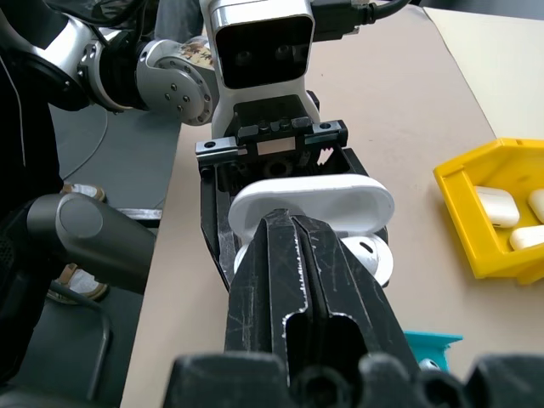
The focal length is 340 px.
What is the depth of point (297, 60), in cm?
14.3
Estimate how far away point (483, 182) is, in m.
0.330
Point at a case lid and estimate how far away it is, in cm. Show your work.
Position in the image: (314, 200)
Opposite edges: (229, 212), (394, 202)
Size in pixels = sqrt((394 - 229)^2 + (212 - 202)^2) = 165 px
Actual size ≈ 5.5 cm
Depth = focal length * actual size / size in pixels = 340 * 5.5 / 165 = 11.3 cm
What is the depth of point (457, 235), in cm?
31.7
